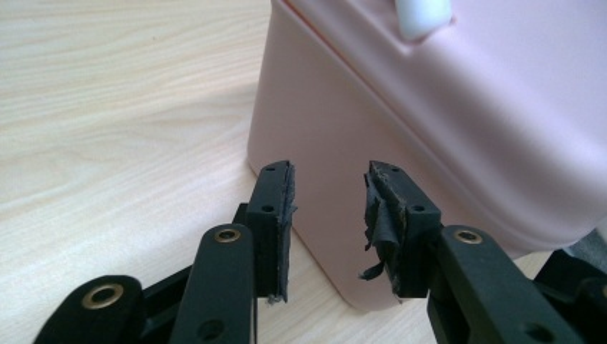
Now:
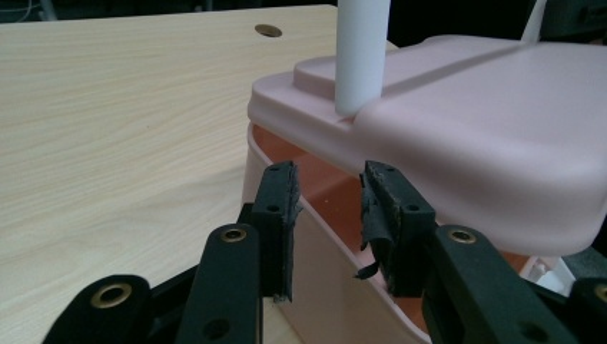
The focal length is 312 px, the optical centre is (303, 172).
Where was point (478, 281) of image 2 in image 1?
on the gripper
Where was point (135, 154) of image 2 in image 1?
[138, 65]
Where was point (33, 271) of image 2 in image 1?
[18, 179]
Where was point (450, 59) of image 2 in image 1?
out of view
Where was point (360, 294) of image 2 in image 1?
hidden
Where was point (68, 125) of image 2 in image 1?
[60, 27]
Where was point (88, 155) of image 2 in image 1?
[83, 61]
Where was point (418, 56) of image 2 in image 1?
out of view
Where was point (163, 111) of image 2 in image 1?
[172, 24]
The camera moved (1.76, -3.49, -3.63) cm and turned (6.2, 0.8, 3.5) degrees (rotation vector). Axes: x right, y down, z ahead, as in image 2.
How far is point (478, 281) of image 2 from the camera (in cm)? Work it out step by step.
In image 1: it moves with the camera, so can't triangulate
Estimated depth ≈ 5.7 cm
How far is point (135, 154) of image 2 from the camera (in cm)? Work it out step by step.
In image 1: (138, 65)
Lens distortion: small
Corrected for the turn = (138, 65) rotated by (-6.2, -0.8, -3.5) degrees = (132, 111)
Parallax in y = 111 − 154 = -43 px
Pixels from centre = 111 − 172 = -61 px
Depth = (focal length × move down − pixels from centre × move ahead) / parallax = (312 × (-3.49) − (-61) × (-3.63)) / (-43) = (-1088.88 − 221.43) / (-43) = -1310.31 / (-43) = 30.5 cm
